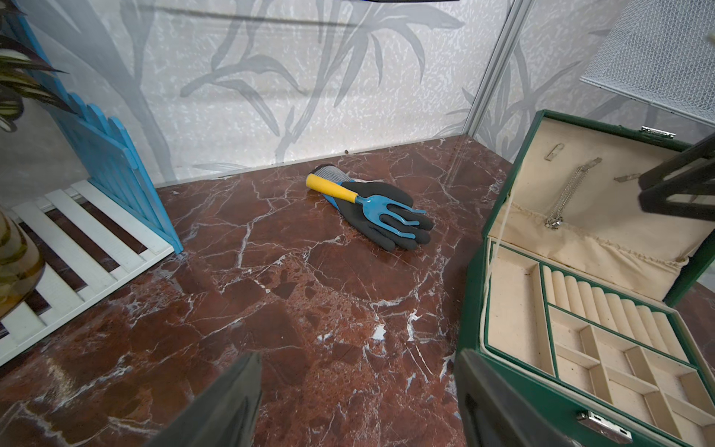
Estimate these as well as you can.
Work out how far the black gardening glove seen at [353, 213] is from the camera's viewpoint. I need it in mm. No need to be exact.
422 millimetres
